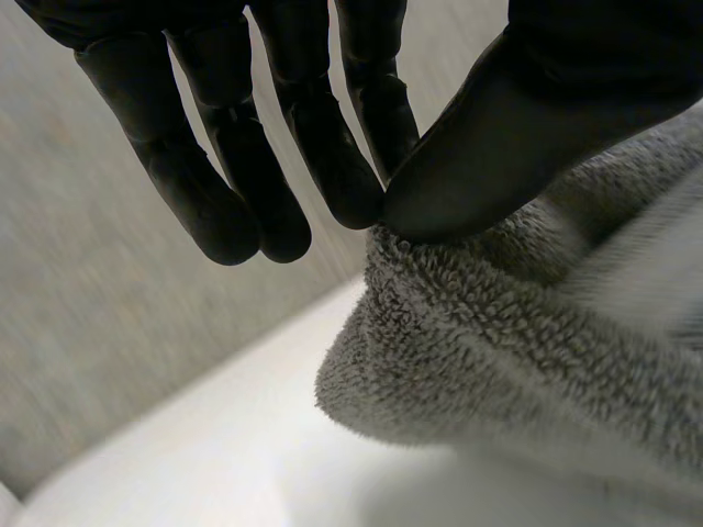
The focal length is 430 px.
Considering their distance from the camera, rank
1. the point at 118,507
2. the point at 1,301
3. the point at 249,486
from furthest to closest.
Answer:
the point at 1,301 → the point at 118,507 → the point at 249,486

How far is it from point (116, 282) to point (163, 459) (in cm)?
26.5

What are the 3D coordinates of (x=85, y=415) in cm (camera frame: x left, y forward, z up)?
(39.2, 62.6, -21.8)

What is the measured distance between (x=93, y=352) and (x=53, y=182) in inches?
9.61

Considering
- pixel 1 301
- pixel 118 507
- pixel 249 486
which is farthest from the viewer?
pixel 1 301

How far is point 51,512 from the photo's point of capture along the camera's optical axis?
524 millimetres

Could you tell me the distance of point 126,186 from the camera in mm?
607

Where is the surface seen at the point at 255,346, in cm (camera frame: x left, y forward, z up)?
(15.5, 68.6, -12.6)

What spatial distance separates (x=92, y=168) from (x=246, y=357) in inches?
13.55

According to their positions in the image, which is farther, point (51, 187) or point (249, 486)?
point (51, 187)

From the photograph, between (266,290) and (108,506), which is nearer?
(108,506)

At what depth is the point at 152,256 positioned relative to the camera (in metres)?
0.63

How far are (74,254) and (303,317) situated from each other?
0.34m

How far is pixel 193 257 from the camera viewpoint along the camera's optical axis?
65.1 cm

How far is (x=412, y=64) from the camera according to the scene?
29.04 inches

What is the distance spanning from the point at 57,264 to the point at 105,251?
0.203 feet

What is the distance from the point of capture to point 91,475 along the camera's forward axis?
0.55 m

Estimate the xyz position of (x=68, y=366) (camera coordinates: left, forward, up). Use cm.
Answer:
(40.5, 61.0, -14.2)

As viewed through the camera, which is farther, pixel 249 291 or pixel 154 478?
pixel 249 291

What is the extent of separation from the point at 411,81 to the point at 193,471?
0.67 m

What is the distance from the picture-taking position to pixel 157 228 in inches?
24.73

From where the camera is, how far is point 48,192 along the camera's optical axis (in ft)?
1.89

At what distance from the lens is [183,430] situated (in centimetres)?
53.4
